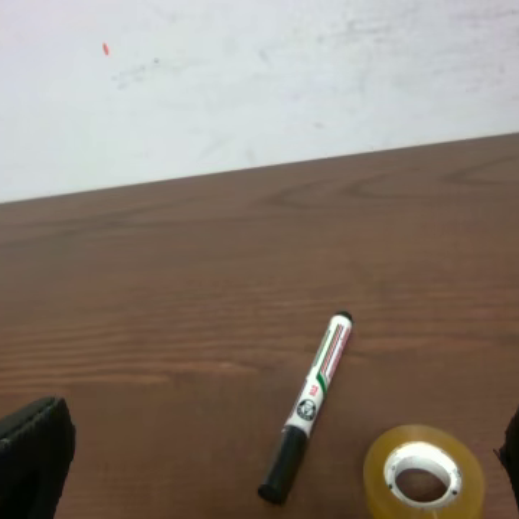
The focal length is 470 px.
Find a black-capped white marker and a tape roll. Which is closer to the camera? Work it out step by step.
Black-capped white marker: pixel (299, 426), depth ≈ 26.0 cm
Tape roll: pixel (414, 447), depth ≈ 23.2 cm
Depths: 23.2 < 26.0
Answer: tape roll
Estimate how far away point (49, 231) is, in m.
0.548
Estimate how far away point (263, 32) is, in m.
0.519
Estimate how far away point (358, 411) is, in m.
0.279
